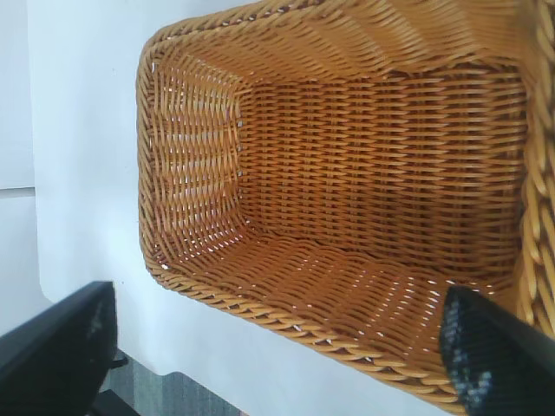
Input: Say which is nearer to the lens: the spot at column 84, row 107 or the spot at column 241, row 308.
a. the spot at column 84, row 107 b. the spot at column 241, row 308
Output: b
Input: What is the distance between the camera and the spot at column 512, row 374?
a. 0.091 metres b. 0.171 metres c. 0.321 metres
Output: a
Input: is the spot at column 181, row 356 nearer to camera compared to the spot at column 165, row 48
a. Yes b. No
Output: b
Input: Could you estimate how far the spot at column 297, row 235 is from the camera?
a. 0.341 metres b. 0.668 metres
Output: a
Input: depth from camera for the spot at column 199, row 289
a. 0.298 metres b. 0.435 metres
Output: a
